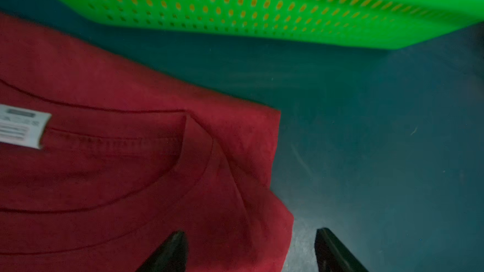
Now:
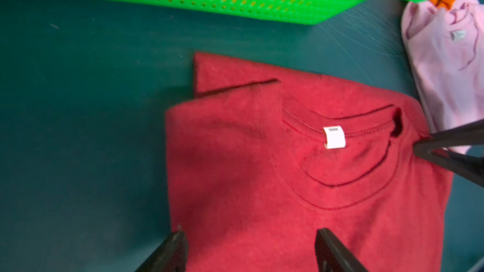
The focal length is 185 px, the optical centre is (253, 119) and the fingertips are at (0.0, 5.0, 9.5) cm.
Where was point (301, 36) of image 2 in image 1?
[381, 60]
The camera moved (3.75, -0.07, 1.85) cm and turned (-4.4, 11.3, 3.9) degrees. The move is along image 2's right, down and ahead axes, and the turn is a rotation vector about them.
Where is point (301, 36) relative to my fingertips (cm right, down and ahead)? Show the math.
In image 1: (381, 60)
Lens distortion: small
With the camera's turn undone = (381, 60) rotated by (4.4, -11.3, -3.9) degrees = (331, 44)
Parallax in x = 331 − 301 = 30 px
Pixels from centre = 331 − 253 = 78 px
Depth = (focal length × move right − pixels from centre × move ahead) ÷ parallax = (185 × 3.75 − 78 × 1.85) ÷ 30 = (693.75 − 144.3) ÷ 30 = 549.45 ÷ 30 = 18.3 cm
Right of the camera ≈ 4.8 cm
Down from the camera ≈ -7.7 cm
Offset = (right, down, depth) − fingertips = (4.8, -7.7, 18.3) − (0.0, 5.0, 9.5) = (4.8, -12.7, 8.8) cm
Between the fingers? no
